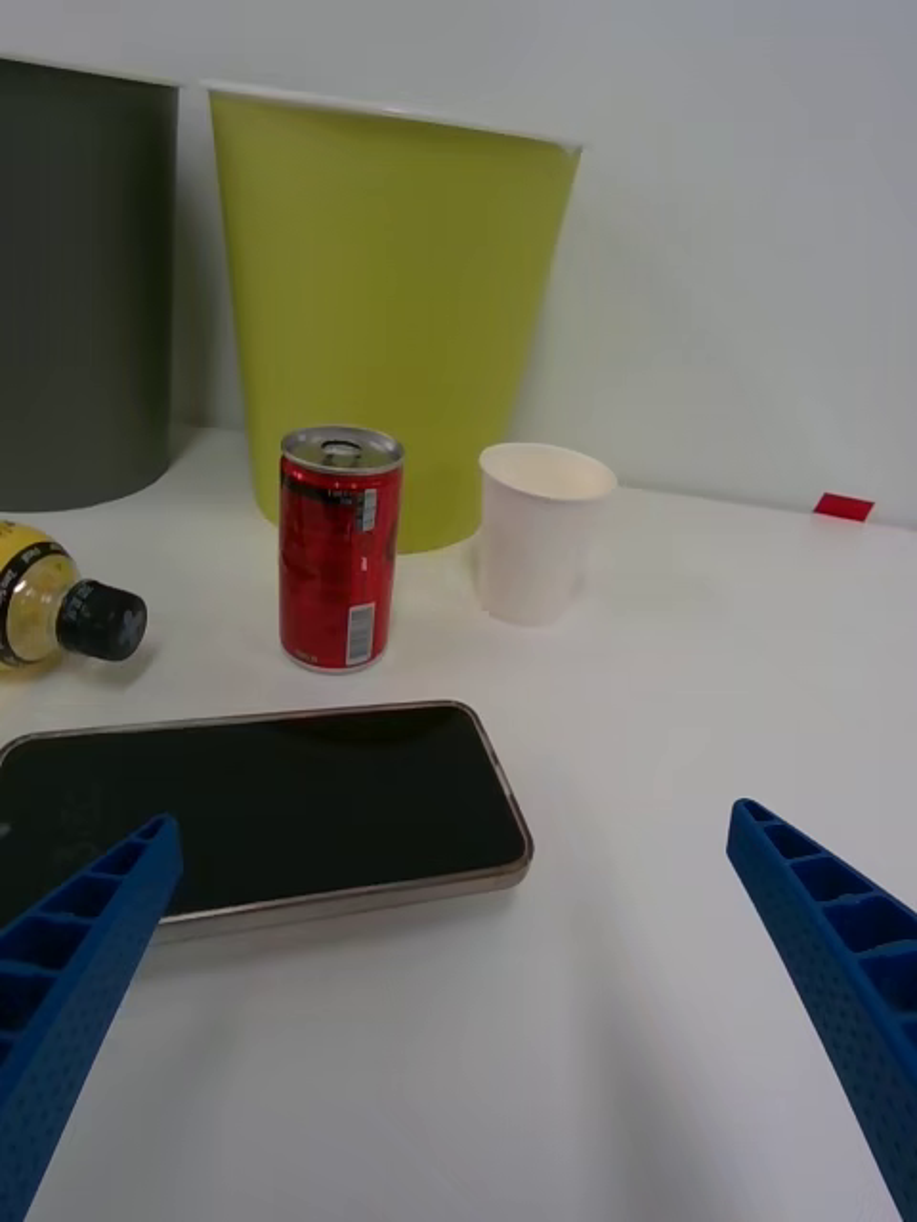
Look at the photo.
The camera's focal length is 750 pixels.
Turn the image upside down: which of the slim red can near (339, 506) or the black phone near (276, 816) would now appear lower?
the slim red can
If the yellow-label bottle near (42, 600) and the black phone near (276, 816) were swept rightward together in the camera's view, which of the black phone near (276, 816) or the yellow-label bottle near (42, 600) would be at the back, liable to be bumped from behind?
the yellow-label bottle
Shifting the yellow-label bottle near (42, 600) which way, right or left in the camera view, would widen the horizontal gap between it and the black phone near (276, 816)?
left
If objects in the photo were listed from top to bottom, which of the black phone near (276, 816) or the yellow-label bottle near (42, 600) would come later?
the black phone
